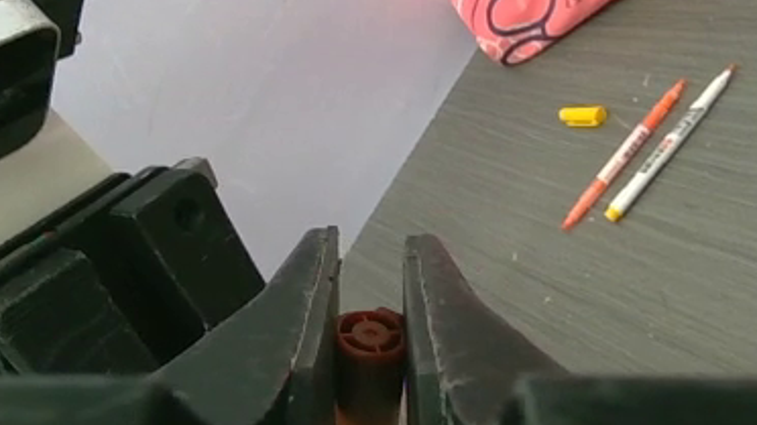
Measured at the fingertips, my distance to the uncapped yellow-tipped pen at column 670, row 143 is 43.7 cm.
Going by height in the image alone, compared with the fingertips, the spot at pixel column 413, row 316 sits lower.
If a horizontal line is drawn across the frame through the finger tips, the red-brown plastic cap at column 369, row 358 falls below it.
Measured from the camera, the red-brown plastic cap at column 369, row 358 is 11.5 cm away.
